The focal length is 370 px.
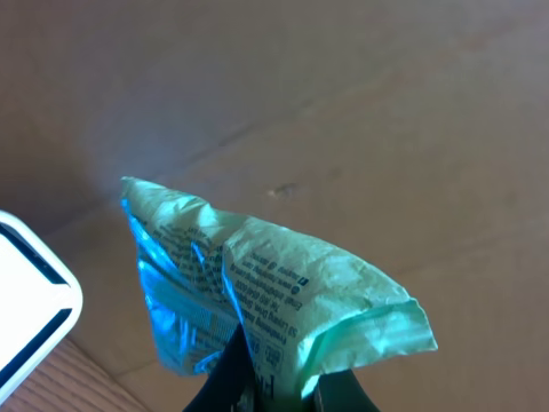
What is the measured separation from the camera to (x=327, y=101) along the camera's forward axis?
0.215 m

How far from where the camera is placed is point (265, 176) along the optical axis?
24.3 centimetres

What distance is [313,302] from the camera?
7.3cm

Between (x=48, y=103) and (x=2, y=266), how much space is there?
4.01 inches

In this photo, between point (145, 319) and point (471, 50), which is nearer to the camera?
point (471, 50)

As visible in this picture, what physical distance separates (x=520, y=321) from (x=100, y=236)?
0.329 meters

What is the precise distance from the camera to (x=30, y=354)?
0.202 meters

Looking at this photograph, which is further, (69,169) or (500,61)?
(69,169)

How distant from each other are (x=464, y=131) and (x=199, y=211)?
0.578 feet

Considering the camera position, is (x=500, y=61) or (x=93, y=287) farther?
(x=93, y=287)

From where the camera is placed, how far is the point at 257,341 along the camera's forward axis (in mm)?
75

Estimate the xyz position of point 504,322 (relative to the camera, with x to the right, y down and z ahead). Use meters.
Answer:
(0.181, 0.091, 0.282)

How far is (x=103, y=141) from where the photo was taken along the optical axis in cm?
24.4

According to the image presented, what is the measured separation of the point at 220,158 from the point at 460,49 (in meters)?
0.152

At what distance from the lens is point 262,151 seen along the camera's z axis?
235mm

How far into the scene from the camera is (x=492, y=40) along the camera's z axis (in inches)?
7.51

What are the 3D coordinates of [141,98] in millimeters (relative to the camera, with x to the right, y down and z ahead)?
(-81, -65, 228)
